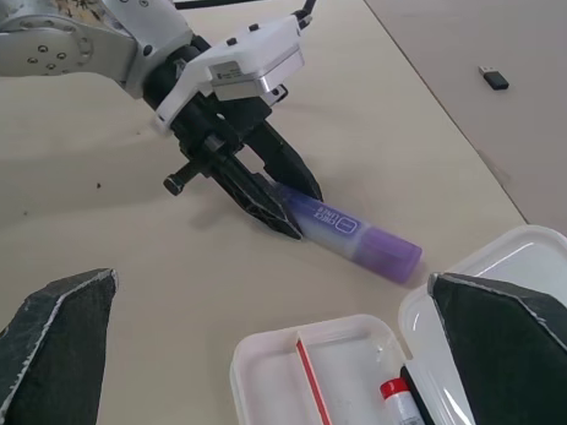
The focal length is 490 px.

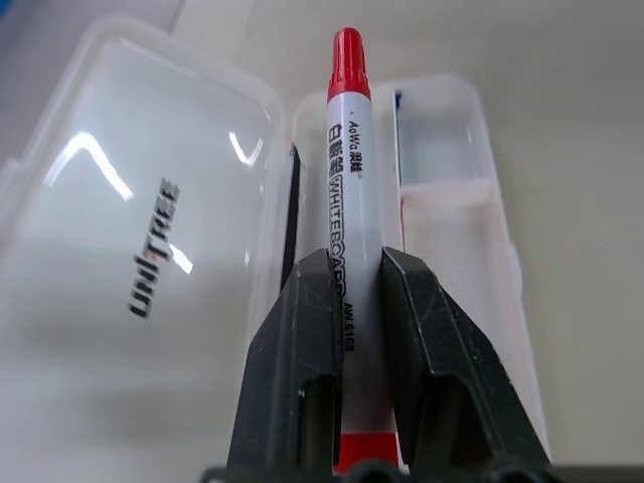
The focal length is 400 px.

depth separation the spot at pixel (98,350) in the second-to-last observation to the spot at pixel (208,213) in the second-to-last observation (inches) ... 9.6
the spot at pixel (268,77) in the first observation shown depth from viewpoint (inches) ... 9.9
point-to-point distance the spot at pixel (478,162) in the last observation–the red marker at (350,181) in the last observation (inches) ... 3.9
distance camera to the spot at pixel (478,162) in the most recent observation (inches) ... 6.9
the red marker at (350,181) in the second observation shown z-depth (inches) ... 4.0
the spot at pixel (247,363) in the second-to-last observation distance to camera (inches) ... 10.1
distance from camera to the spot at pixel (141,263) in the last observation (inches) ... 5.5
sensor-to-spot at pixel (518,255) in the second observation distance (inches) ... 6.1
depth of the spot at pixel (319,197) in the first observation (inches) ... 13.2
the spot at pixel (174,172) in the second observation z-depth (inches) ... 6.3
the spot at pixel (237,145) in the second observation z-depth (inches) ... 7.3
